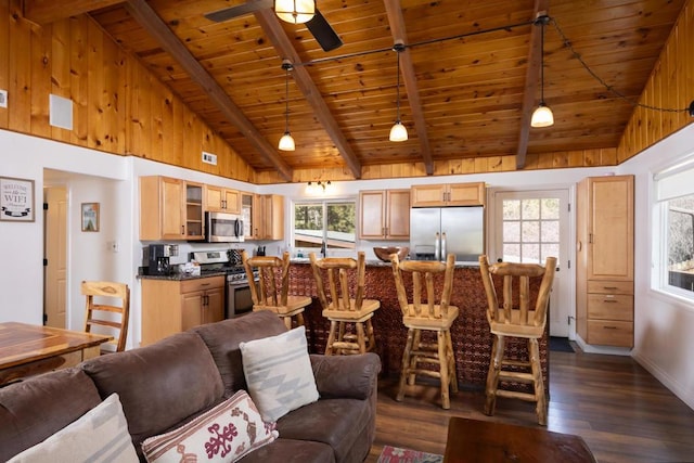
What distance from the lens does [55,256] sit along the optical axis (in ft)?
17.5

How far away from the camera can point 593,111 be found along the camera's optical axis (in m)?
4.41

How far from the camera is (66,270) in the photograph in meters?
4.95

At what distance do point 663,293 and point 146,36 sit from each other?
5773 mm

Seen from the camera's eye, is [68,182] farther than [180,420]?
Yes

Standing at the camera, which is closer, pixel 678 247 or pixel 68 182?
pixel 678 247

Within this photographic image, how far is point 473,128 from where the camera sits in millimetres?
4941

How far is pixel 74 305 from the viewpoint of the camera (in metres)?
4.70

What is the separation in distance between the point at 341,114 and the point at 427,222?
1.86m

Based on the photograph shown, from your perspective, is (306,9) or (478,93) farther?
(478,93)

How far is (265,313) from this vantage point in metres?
2.44

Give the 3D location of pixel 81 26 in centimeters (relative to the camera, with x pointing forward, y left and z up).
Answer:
(401, 273, 211)

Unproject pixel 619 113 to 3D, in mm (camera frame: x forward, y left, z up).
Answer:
(4391, -3073, 1332)

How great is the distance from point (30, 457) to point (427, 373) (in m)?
2.54

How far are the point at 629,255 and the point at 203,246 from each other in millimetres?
5294

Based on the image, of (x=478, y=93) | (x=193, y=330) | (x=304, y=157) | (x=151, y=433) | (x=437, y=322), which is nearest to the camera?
(x=151, y=433)

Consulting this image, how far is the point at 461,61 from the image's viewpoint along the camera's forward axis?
13.2 ft

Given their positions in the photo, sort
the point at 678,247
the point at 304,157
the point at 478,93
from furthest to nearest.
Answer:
the point at 304,157 → the point at 478,93 → the point at 678,247

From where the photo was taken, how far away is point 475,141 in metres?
5.18

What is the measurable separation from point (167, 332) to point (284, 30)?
3478 millimetres

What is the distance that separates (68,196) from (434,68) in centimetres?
461

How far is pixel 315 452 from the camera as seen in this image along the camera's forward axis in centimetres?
162

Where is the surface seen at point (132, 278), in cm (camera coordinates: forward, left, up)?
(449, 247, -54)
